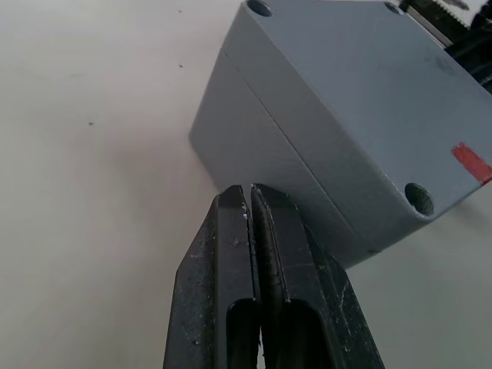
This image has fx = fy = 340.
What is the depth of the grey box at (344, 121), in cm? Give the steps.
True size: about 7.2 cm
Edges: (222, 46), (466, 196)
Size in the image = sqrt((466 - 222)^2 + (196 - 46)^2) = 286 px
Distance from the camera = focal length * true size / size in the image = 340 * 7.2 / 286 = 8.6 cm
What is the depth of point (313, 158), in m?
0.083
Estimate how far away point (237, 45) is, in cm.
9.5
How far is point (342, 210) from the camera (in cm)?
7.9
